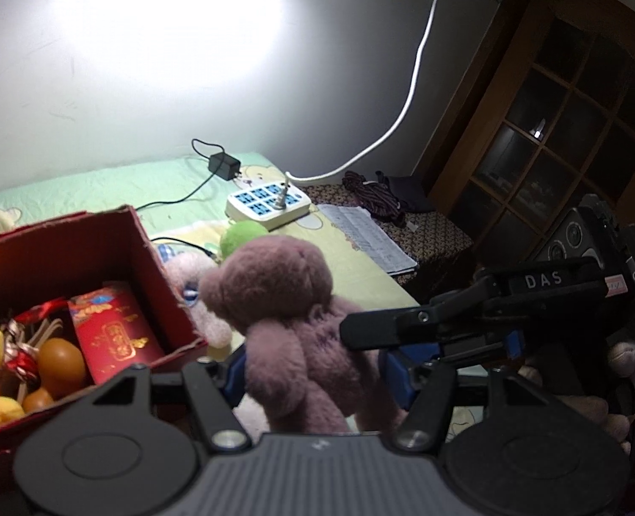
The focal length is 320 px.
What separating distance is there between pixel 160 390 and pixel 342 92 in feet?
3.11

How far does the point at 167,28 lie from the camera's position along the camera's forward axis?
1.409ft

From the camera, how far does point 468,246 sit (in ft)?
3.94

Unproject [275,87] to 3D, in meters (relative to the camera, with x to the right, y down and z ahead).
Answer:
(-0.105, -0.427, 0.703)

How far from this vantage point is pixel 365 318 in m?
0.14

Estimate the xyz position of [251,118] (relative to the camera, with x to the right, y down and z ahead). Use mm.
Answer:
(-167, -351, 726)

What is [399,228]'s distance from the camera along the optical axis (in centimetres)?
105.0

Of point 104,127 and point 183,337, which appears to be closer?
point 183,337

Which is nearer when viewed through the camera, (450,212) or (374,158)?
(374,158)

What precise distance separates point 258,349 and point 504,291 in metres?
0.11

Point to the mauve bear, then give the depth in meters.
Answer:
[290,315], 0.145 meters

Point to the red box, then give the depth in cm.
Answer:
(144, 260), 27.4 cm

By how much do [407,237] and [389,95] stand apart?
1.660 feet

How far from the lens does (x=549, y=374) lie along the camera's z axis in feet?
0.45

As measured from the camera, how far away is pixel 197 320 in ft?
1.08

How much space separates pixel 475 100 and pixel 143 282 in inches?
59.84

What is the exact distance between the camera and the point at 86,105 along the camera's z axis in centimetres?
42.4

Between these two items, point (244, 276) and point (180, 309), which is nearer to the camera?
point (244, 276)

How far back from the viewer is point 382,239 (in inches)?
36.02
